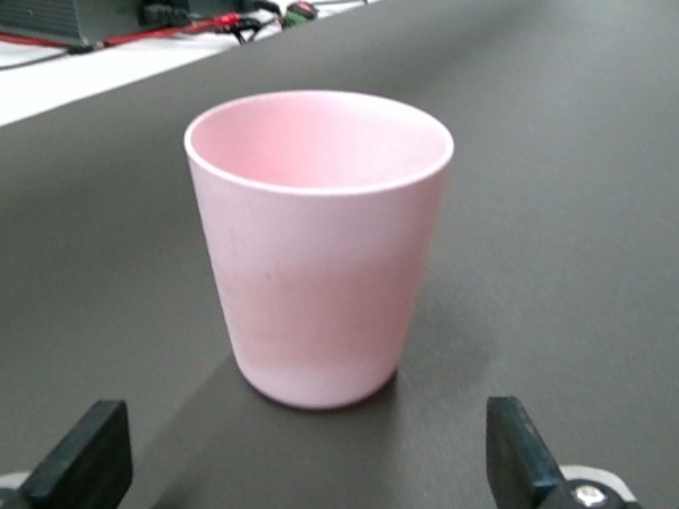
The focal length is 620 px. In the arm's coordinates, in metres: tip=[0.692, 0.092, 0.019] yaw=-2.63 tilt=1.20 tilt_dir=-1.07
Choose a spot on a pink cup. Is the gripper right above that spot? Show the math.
Pink cup: pixel (318, 242)
Where the gripper would land: (312, 474)
Error right in the image ≈ 0.002 m
Error up in the image ≈ 0.010 m
Image right, in the arm's axes = (cos(yaw), sin(yaw)) = (cos(-2.63), sin(-2.63)) = (-0.872, -0.490)
Image up, in the arm's axes = (-sin(yaw), cos(yaw)) = (0.490, -0.872)
Move = error right * image right + error up * image up = 0.002 * (-0.872, -0.490) + 0.010 * (0.490, -0.872) = (0.003, -0.010) m
Target = tip + move = (0.692, 0.092) + (0.003, -0.010) = (0.695, 0.082) m
Length of the move = sqrt(0.003^2 + (-0.010)^2) = 0.010 m
Lined up (within 0.02 m)? 0.010 < 0.02, so yes
